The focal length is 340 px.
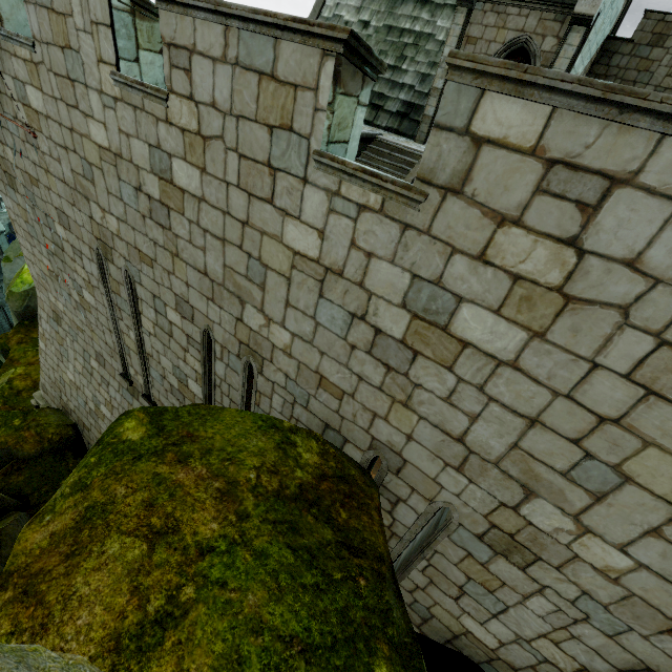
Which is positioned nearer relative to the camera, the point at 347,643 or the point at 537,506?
the point at 347,643

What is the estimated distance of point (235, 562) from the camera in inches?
92.1

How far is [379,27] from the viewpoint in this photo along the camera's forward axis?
1555 cm

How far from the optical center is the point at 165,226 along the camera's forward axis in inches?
192

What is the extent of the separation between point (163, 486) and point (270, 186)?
9.73 feet

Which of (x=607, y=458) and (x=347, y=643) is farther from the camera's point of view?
(x=607, y=458)

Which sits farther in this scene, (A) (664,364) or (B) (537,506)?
(B) (537,506)

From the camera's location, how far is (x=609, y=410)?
8.13 ft

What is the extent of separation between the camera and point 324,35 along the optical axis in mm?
2547

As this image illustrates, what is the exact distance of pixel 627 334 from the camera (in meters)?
2.24

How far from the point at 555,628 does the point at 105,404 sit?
1110 centimetres

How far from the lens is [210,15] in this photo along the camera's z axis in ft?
10.0

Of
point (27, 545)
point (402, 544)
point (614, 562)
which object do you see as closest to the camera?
point (27, 545)

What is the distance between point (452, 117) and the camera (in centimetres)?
231

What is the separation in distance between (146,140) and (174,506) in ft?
14.4

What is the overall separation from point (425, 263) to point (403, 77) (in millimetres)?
16443

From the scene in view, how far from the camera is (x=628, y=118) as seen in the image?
1.84m

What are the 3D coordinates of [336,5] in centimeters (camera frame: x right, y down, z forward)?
(3, -1620, 1648)

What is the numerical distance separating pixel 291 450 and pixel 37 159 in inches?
297

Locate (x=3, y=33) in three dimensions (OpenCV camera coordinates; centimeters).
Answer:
(-517, -471, 522)

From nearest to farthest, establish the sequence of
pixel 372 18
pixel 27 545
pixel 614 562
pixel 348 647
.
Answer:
1. pixel 348 647
2. pixel 27 545
3. pixel 614 562
4. pixel 372 18

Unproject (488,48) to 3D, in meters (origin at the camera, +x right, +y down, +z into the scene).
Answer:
(5.31, -9.98, 11.68)

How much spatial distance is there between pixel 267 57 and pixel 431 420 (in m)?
3.71
